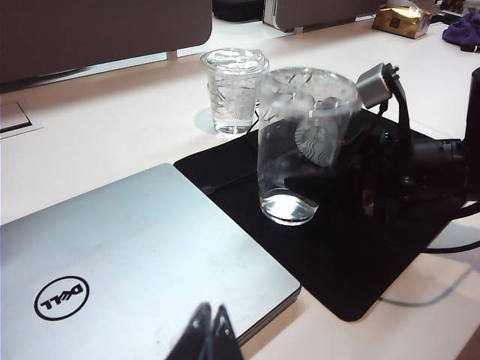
Going 30 centimeters along the direction the fingers point: short of the laptop @ 109,270 still? Yes or no? -> No.
Side offset from my fingertips to the laptop @ 109,270? -> Around 11.1 centimeters left.
